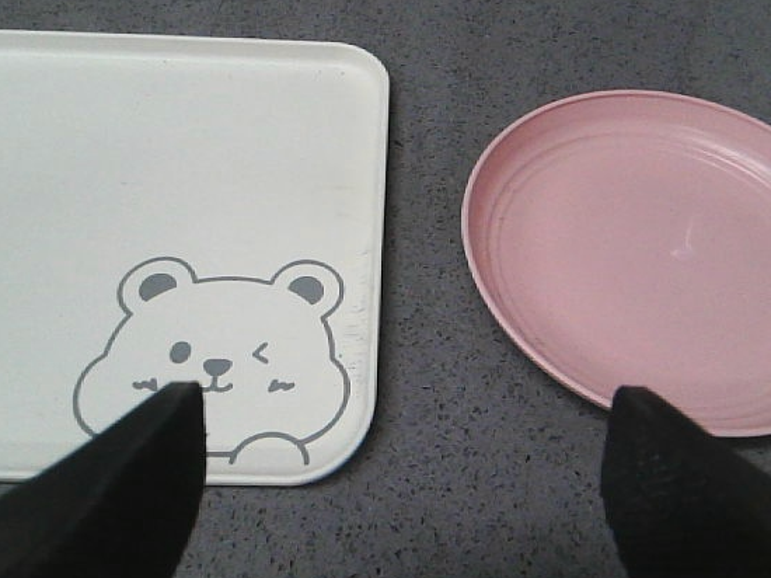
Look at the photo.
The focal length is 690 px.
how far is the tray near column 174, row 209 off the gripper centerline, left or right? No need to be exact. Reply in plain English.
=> Best guess: 12 cm left.
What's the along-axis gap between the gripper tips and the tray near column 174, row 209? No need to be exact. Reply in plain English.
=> 24 cm forward.
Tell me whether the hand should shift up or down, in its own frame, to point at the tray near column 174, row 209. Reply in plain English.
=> Go down.
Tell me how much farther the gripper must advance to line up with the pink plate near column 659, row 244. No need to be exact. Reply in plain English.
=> Around 23 cm to go.
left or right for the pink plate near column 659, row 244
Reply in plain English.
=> That's right.
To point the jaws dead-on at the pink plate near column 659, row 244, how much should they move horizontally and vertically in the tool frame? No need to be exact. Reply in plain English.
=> It's 13 cm right and 5 cm down.
